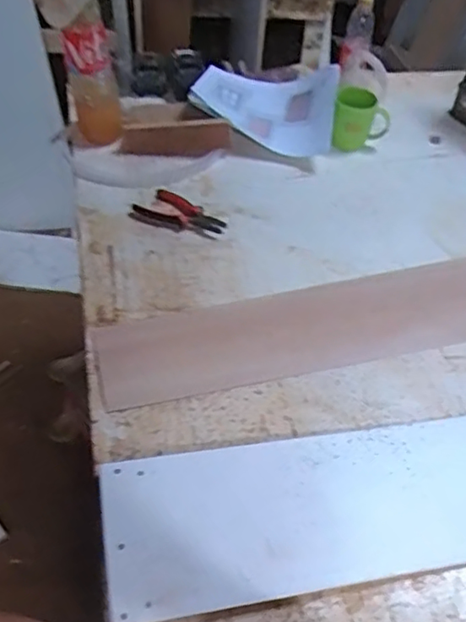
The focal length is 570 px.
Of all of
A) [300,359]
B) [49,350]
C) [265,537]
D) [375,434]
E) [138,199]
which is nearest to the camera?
[265,537]

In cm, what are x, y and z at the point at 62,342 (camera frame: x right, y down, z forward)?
(-55.6, 11.1, 189.0)

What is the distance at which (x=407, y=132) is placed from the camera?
128.8 centimetres

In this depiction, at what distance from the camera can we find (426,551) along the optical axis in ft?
2.07

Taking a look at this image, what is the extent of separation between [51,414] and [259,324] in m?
1.03

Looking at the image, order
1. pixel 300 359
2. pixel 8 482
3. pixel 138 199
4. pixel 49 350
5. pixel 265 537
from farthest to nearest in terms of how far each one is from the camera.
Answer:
pixel 49 350, pixel 8 482, pixel 138 199, pixel 300 359, pixel 265 537

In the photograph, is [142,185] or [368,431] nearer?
[368,431]

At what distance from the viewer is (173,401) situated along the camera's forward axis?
773 millimetres

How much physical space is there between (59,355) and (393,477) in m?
1.40

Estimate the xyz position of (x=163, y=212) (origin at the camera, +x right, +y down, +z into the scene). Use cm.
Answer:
(-12.1, -16.7, 105.0)

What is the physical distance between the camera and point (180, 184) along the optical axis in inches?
44.10

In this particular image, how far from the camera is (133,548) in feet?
2.01

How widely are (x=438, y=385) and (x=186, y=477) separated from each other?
387 mm

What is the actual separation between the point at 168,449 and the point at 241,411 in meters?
0.11

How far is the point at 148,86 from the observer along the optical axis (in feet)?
4.34

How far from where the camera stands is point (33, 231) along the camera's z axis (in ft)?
7.27

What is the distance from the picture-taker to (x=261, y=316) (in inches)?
34.64

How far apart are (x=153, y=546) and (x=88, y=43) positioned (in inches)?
34.31

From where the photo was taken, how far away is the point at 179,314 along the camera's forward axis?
2.914 ft

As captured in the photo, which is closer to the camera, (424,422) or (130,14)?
(424,422)

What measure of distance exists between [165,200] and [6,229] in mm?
1324

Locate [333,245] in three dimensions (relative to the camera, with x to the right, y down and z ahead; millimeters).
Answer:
(171, -106, 995)
